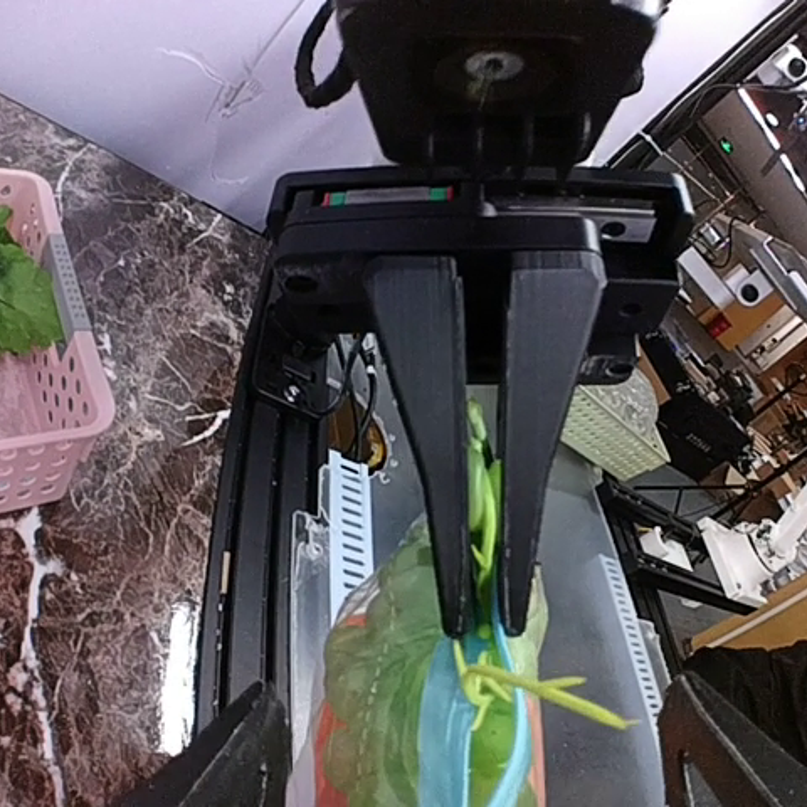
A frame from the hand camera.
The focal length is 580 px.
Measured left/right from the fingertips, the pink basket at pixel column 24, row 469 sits 21.5 centimetres to the left.
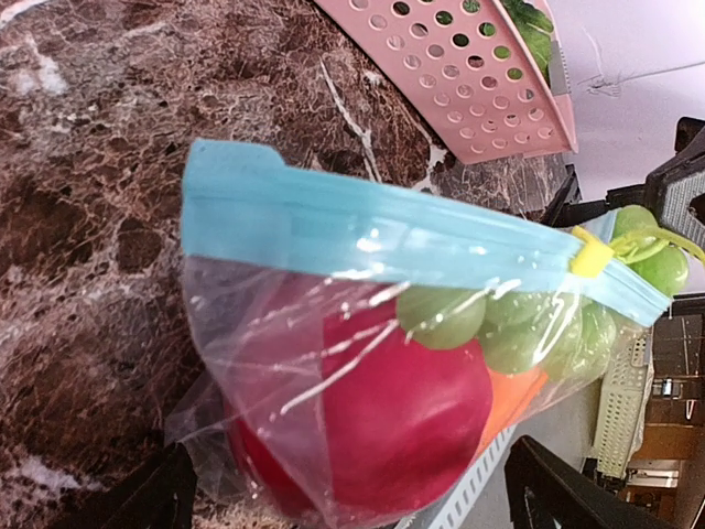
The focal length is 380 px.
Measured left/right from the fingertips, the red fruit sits 0.5 centimetres to the right.
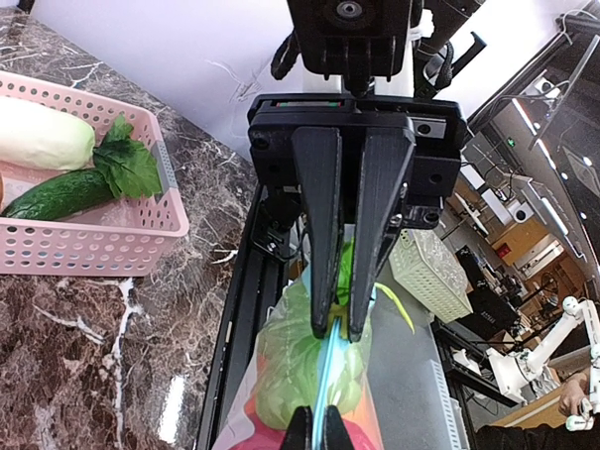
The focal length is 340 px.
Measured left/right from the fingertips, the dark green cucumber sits 23.7 centimetres to the left.
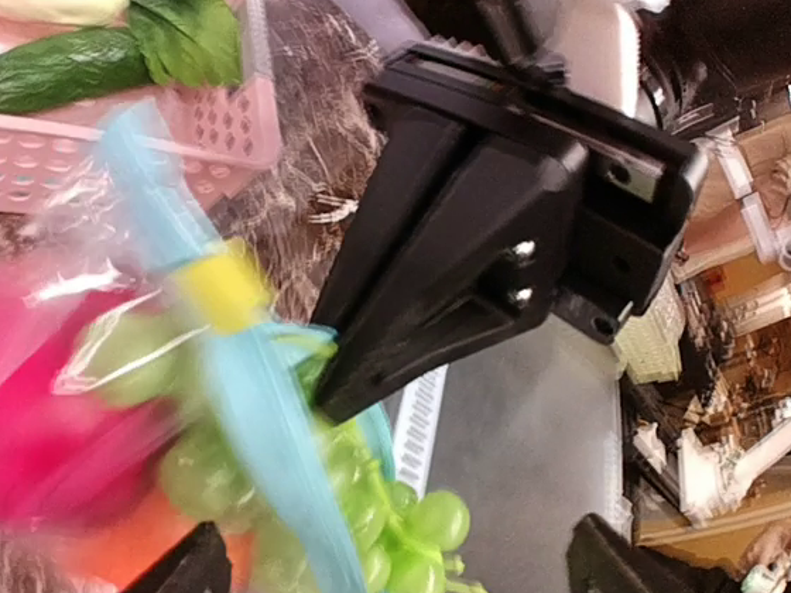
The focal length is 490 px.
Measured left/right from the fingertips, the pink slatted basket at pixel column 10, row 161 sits 15.9 centimetres to the left.
